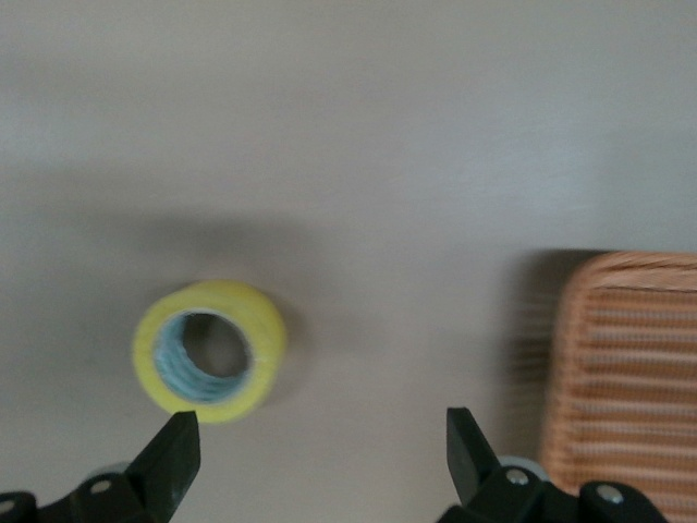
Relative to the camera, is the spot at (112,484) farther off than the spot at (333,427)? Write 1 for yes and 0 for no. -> 0
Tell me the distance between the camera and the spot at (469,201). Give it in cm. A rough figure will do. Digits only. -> 34
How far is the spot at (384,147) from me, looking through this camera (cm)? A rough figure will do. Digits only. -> 34
